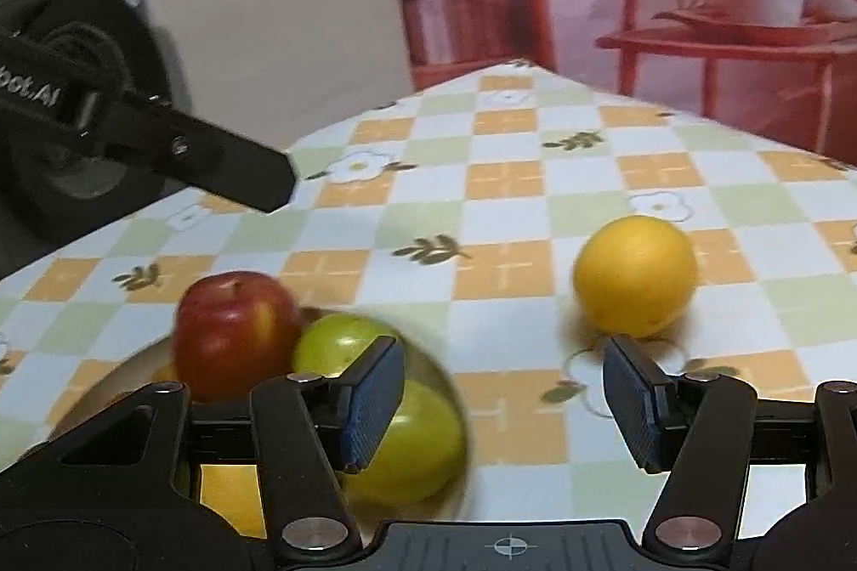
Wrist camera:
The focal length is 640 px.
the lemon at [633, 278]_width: 5.6 cm.
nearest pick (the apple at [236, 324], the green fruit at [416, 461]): The green fruit.
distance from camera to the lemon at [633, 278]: 26.7 cm.
